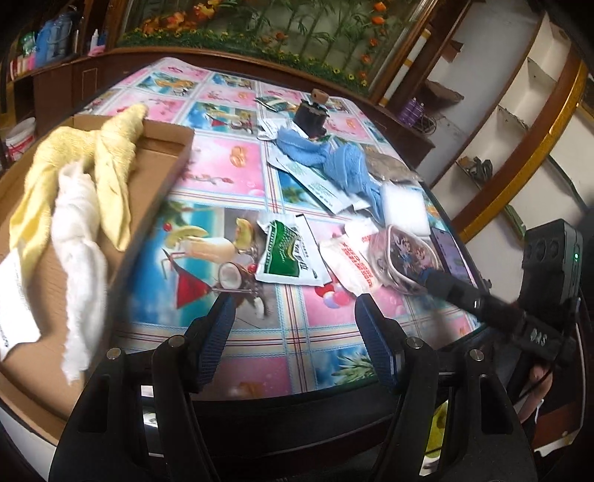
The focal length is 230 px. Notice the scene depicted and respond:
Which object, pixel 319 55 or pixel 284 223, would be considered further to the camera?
pixel 319 55

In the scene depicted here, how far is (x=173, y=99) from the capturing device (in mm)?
339

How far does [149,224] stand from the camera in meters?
0.165

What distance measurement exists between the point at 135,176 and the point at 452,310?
1.441 feet

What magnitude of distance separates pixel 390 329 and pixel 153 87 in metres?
0.558

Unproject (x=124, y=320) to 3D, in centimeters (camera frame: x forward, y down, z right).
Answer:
(12.3, 5.4, -11.9)

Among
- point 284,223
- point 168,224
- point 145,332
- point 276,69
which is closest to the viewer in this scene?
point 145,332

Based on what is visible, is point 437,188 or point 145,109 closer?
point 145,109

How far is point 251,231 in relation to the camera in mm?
218

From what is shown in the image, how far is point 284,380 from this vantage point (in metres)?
0.144

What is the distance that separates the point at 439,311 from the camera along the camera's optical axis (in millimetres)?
253

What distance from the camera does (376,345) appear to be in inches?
3.21

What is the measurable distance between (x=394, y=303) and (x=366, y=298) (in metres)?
0.152

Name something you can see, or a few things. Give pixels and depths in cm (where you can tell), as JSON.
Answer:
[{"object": "white cloth", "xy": [78, 226]}, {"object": "yellow towel", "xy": [111, 156], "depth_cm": 15.3}, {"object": "green sachet", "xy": [291, 252], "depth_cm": 21.1}, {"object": "blue cloth", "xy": [334, 159], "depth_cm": 28.7}, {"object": "small dark bottle", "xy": [312, 115], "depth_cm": 37.2}, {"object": "worktop", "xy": [297, 315], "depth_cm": 18.2}]

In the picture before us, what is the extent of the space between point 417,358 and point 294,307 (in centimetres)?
13.1

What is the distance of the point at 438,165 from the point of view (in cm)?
143.1

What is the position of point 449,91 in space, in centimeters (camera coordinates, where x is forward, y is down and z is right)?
(116.3, -117.9, 120.1)

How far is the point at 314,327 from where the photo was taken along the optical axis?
0.180 meters
